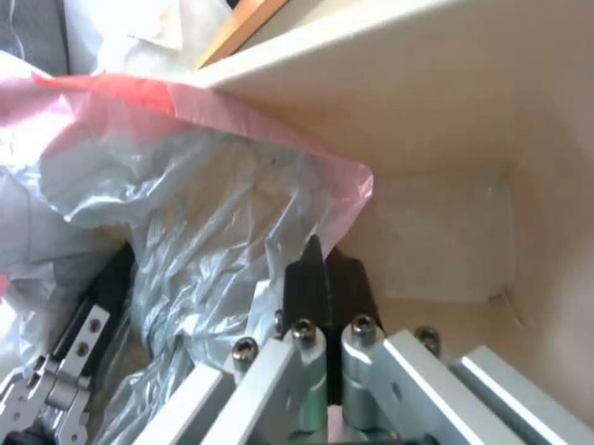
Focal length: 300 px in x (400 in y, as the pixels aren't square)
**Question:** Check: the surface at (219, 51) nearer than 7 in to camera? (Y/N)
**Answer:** N

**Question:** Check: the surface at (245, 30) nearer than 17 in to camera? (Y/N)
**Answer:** Y

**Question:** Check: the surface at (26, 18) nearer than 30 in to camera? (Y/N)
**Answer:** Y

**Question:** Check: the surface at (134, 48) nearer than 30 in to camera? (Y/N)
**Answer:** Y

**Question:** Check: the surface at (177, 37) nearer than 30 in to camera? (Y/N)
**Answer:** Y

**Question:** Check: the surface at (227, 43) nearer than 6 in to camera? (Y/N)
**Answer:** N

